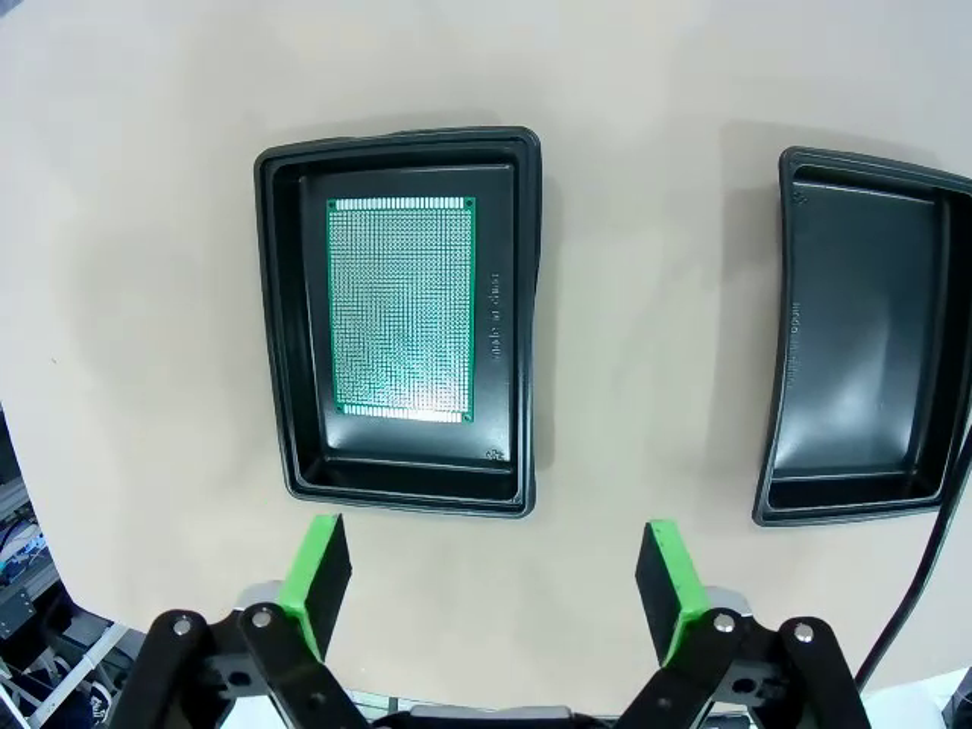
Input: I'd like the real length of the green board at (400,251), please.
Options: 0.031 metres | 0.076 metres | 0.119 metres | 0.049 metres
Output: 0.119 metres
